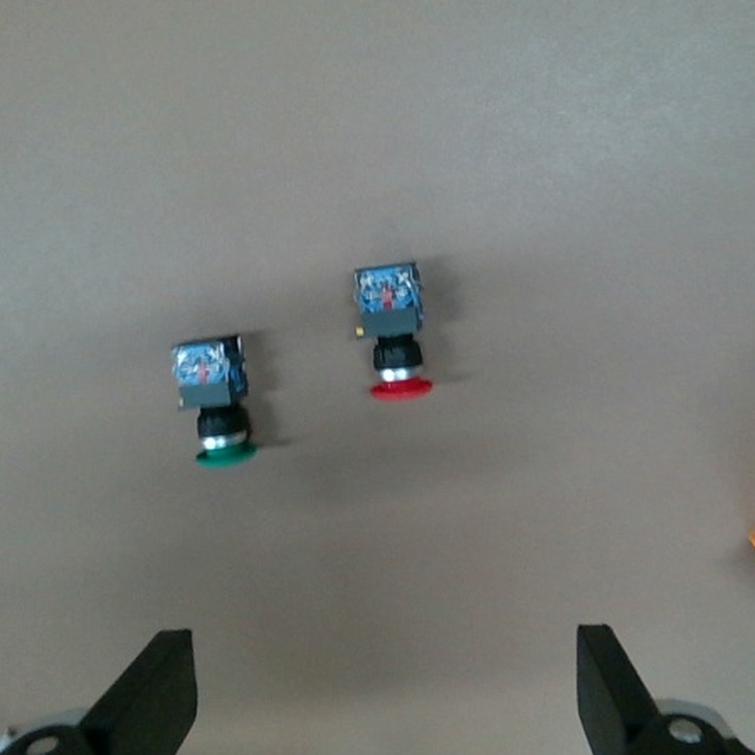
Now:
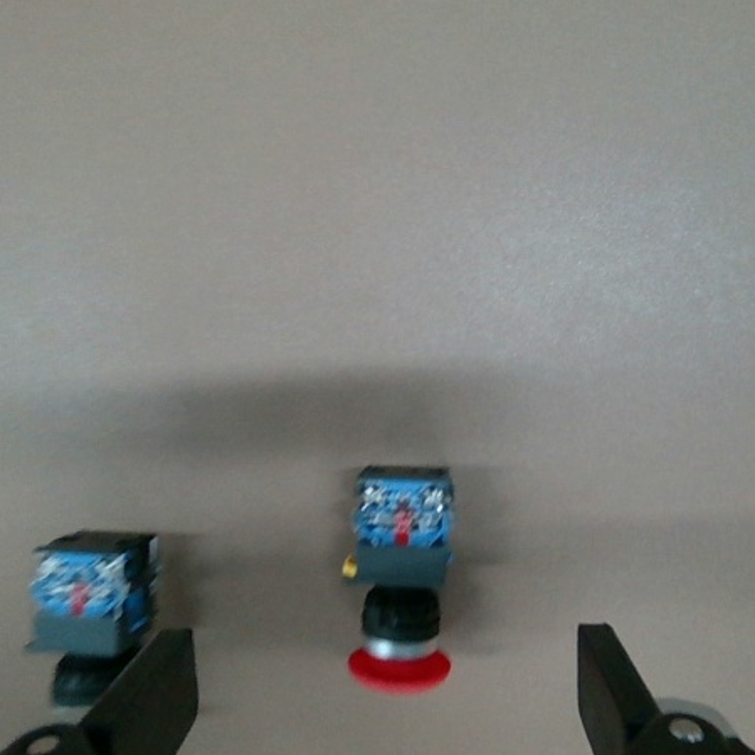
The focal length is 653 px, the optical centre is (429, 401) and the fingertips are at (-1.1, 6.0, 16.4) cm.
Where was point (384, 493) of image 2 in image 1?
[372, 279]
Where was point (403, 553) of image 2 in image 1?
[390, 314]
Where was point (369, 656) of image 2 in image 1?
[381, 381]
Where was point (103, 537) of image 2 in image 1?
[208, 339]
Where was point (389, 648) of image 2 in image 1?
[391, 373]
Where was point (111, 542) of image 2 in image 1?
[214, 339]
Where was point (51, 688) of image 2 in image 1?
[197, 430]
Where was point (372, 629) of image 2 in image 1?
[379, 364]
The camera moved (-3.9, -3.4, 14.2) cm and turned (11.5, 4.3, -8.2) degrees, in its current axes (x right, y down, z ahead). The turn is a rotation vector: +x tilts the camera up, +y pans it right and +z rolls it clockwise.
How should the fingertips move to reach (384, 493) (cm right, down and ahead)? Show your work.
In image 1: (372, 279)
Lens distortion: small
With the camera's turn undone = (372, 279) rotated by (-11.5, -4.3, 8.2) degrees = (332, 400)
Shift in y = 400 − 493 = -93 px
Pixels from centre = 400 − 401 = -1 px
Depth = (focal length × move down − pixels from centre × move ahead) / shift = (653 × (-3.4) − (-1) × 14.2) / (-93) = (-2220.2 − (-14.2)) / (-93) = -2206 / (-93) = 23.7 cm
Right of the camera = (x − centre x) × depth / focal length = (384 − 429) × 23.7 / 653 = -1.6 cm
Down from the camera = (y − centre y) × depth / focal length = (493 − 401) × 23.7 / 653 = 3.3 cm
Offset = (right, down, depth) − fingertips = (-1.6, 3.3, 23.7) − (-1.1, 6.0, 16.4) = (-0.5, -2.7, 7.3) cm
Would closing now pinch that exact spot? no
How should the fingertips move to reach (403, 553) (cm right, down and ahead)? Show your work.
In image 1: (390, 314)
Lens distortion: small
With the camera's turn undone = (390, 314) rotated by (-11.5, -4.3, 8.2) degrees = (344, 437)
Shift in y = 437 − 553 = -116 px
Pixels from centre = 437 − 401 = 36 px
Depth = (focal length × move down − pixels from centre × move ahead) / shift = (653 × (-3.4) − 36 × 14.2) / (-116) = (-2220.2 − 511.2) / (-116) = -2731.4 / (-116) = 23.5 cm
Right of the camera = (x − centre x) × depth / focal length = (403 − 429) × 23.5 / 653 = -0.9 cm
Down from the camera = (y − centre y) × depth / focal length = (553 − 401) × 23.5 / 653 = 5.5 cm
Offset = (right, down, depth) − fingertips = (-0.9, 5.5, 23.5) − (-1.1, 6.0, 16.4) = (0.2, -0.5, 7.1) cm
Would closing now pinch that exact spot? no
